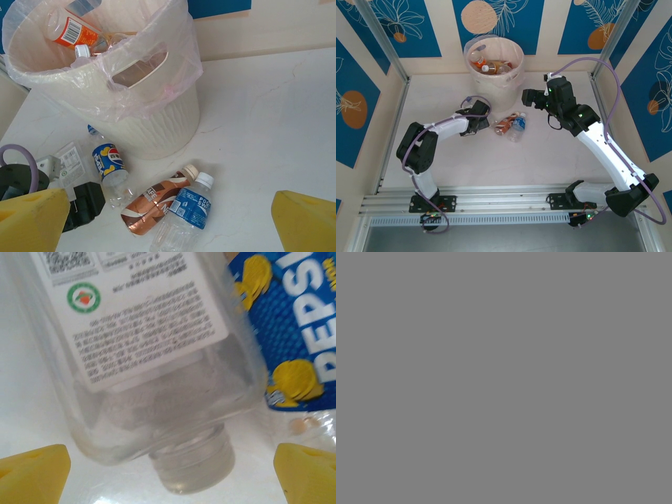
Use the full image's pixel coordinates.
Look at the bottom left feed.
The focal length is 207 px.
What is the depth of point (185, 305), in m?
0.085
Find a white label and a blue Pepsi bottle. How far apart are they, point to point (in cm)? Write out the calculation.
White label: at (142, 331), depth ≈ 8.4 cm
Blue Pepsi bottle: at (294, 341), depth ≈ 8.6 cm
Gap in the image plane ≈ 6.3 cm
Depth gap = 8.6 − 8.4 = 0.2 cm
Total distance = √(gap in the image plane² + depth gap²) = √(6.3² + 0.2²) = 6.3 cm
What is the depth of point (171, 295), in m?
0.085
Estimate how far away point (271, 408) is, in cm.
10.5
